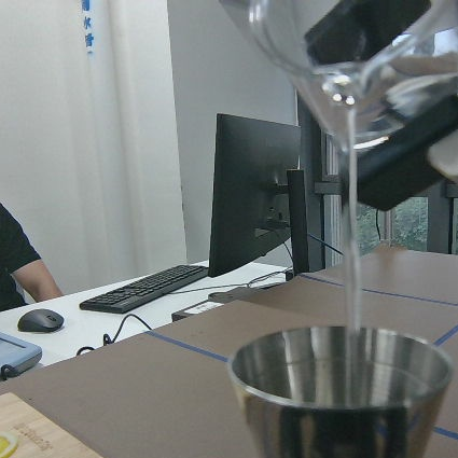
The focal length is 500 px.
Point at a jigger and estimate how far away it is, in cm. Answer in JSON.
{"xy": [339, 414], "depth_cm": 12.2}
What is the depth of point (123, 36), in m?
2.416
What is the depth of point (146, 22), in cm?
233.0
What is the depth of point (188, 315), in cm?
99.2
